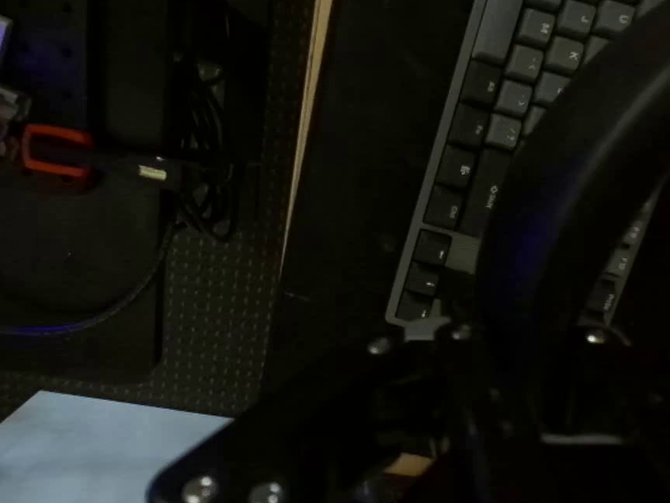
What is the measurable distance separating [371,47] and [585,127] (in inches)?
9.62

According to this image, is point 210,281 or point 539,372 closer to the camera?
point 539,372

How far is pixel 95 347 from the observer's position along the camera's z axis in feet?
1.409

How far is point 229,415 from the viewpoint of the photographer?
53.86 inches

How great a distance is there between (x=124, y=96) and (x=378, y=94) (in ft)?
0.554

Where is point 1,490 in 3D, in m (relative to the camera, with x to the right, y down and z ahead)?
(-0.586, 0.425, 1.086)

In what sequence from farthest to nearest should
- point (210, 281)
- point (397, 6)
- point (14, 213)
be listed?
1. point (210, 281)
2. point (14, 213)
3. point (397, 6)

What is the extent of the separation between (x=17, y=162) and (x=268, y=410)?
0.351 metres

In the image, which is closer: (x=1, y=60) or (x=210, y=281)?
(x=1, y=60)

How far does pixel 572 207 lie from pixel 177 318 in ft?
4.129

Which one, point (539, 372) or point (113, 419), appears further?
point (113, 419)

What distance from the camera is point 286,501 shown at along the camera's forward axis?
86 mm

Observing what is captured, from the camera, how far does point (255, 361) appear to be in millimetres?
1321

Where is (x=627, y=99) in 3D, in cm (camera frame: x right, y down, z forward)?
(5.6, -2.9, 10.4)

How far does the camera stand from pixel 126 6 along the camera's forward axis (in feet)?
1.223

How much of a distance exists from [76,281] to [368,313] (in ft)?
0.688

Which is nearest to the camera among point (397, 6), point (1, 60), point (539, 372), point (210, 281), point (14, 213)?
point (539, 372)

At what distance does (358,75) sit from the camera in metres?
0.339

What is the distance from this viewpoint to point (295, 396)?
105 mm

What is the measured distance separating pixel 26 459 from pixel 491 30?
1216mm

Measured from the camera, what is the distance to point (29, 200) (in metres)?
0.411

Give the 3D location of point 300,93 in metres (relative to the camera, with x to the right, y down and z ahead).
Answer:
(-0.066, -0.308, 1.124)

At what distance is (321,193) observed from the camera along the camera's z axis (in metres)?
0.358
